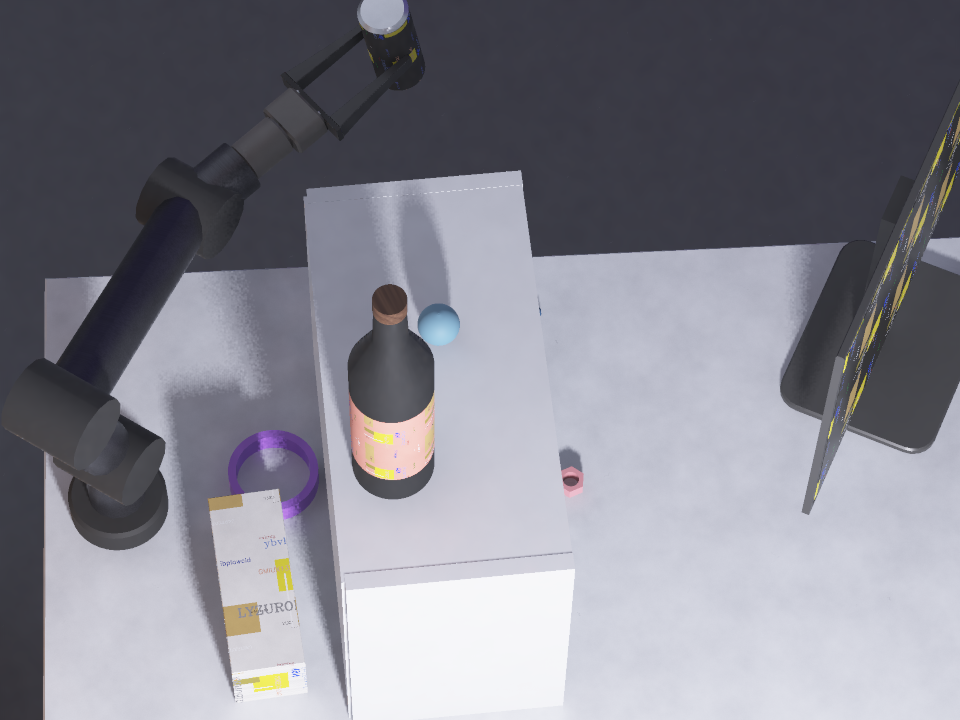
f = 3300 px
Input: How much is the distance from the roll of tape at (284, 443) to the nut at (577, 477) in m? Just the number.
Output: 0.30
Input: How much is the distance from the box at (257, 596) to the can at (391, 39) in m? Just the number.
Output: 0.58
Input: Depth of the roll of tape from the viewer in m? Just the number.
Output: 3.39
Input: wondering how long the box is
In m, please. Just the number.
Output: 0.21
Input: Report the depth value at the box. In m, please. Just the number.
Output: 3.23
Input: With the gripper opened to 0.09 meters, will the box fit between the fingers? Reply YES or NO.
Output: YES.
